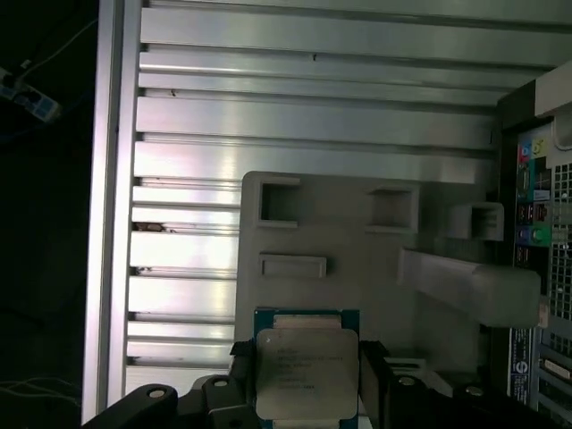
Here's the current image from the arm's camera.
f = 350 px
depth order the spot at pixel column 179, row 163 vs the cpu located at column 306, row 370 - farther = spot at pixel column 179, row 163
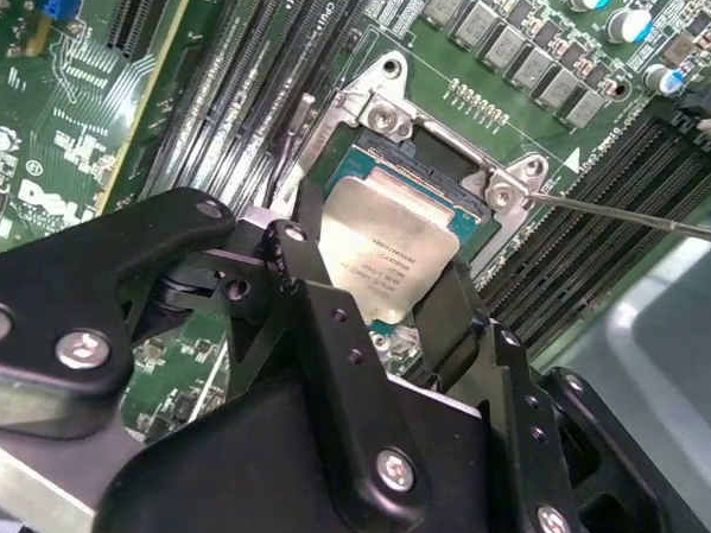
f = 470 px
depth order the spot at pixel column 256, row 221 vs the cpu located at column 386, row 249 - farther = cpu located at column 386, row 249
